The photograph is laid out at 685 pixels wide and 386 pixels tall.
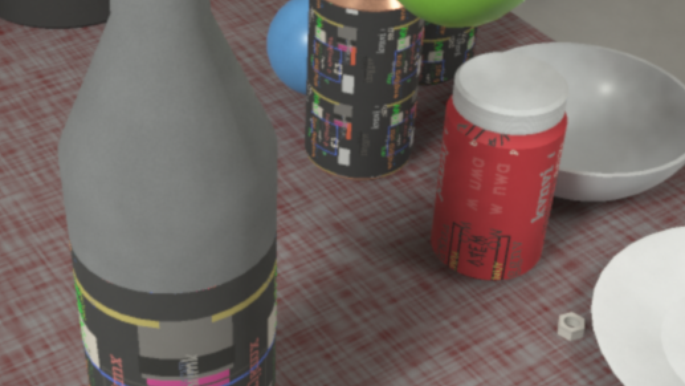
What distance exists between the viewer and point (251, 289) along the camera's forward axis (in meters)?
0.423

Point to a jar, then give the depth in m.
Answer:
[498,165], 0.586 m

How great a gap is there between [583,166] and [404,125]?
4.64 inches

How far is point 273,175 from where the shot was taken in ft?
1.345

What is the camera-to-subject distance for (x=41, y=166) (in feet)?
2.309

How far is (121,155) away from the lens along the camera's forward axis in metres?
0.380

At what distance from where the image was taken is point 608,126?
75.0cm

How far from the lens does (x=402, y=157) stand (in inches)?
27.77

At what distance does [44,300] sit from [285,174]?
16.7 cm

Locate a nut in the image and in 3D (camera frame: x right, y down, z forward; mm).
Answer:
(574, 322), at (122, 68, 614)

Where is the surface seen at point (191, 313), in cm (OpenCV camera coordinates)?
(-5.3, 4.2, 41.2)

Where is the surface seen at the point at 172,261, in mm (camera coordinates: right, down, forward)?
(-57, 23, 396)

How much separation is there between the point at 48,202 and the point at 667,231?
351mm

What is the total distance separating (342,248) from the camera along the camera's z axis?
0.657 metres

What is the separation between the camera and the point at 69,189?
0.397 meters
